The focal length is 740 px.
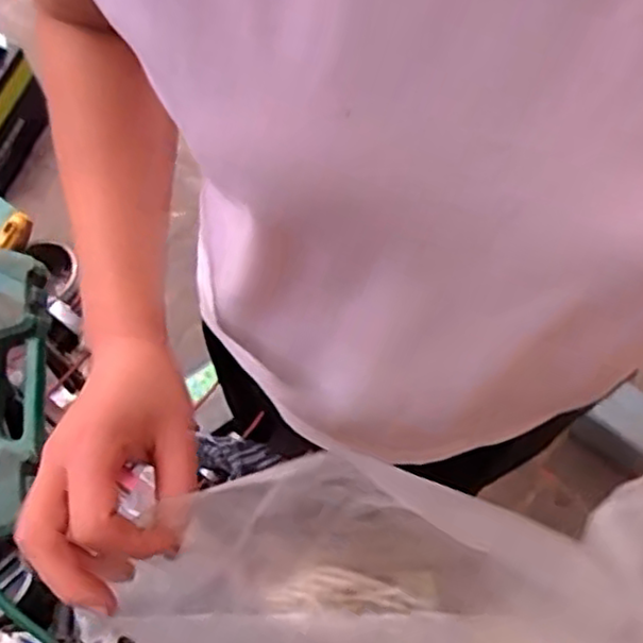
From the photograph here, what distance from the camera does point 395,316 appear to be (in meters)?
0.324

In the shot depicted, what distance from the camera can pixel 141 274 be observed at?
1.367 feet

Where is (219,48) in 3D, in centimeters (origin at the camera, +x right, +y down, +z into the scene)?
(-3.2, -8.4, 22.9)

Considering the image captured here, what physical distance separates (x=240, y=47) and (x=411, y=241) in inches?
3.58

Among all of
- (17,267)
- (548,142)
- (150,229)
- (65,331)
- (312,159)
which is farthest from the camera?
(65,331)

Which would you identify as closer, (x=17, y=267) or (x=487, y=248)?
(x=487, y=248)

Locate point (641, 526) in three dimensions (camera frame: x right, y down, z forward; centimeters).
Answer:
(12.1, 7.9, 29.7)

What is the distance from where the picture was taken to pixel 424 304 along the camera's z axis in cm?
30.7

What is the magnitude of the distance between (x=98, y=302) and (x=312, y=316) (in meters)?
0.129

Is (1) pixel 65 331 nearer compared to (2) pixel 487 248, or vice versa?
(2) pixel 487 248

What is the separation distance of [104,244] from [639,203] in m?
0.283

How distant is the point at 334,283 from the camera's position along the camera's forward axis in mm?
316

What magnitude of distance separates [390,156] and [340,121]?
0.064 ft

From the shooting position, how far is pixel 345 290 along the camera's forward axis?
0.319 meters

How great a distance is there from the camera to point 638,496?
0.307 meters

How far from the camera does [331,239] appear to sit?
285 millimetres

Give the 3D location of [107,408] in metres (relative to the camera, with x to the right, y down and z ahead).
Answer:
(-0.106, 0.043, 0.354)

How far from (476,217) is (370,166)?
39mm

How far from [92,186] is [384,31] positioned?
254 millimetres

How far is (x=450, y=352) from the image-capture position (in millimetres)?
338

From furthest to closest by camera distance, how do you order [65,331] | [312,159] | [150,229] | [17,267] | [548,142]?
[65,331]
[17,267]
[150,229]
[312,159]
[548,142]

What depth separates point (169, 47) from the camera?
247 millimetres

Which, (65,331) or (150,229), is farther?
(65,331)
